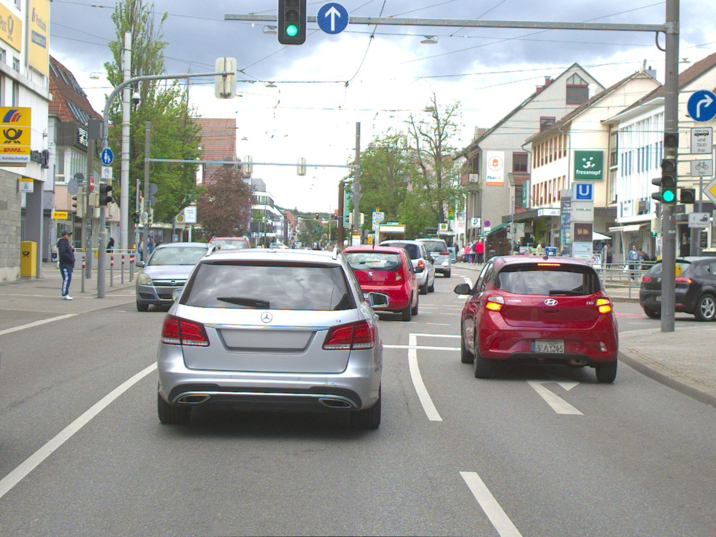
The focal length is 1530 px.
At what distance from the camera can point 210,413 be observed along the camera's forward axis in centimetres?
1146

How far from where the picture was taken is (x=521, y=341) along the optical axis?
1757cm

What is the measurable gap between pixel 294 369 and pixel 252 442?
0.74 meters

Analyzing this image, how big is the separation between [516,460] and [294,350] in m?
1.83

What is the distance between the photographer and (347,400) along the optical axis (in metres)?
11.3

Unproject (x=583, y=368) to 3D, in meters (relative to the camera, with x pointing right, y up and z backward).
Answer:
(2.61, -1.15, -17.78)

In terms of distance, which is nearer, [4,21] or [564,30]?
[564,30]

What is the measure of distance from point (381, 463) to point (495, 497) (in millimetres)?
1482

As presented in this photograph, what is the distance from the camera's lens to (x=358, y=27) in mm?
27620

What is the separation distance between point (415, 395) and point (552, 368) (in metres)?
2.46

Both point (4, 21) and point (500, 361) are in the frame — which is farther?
point (4, 21)

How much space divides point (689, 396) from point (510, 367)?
2032mm

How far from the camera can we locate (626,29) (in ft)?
91.4

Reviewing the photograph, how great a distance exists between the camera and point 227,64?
125 ft

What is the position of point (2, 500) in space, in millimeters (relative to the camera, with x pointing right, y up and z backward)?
(-2092, -1356, -9005)

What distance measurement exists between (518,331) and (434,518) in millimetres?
8982

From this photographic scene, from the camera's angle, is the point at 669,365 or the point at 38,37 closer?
the point at 669,365

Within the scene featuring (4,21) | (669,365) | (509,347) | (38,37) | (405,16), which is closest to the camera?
(509,347)

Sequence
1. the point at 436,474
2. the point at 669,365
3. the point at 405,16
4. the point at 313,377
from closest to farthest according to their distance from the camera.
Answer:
the point at 436,474 < the point at 313,377 < the point at 669,365 < the point at 405,16

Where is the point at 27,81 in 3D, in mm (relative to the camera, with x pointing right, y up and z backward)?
(-10244, 5755, -47312)

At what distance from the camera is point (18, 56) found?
46195mm

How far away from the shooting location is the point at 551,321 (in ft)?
57.7

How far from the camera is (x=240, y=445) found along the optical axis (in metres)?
11.6
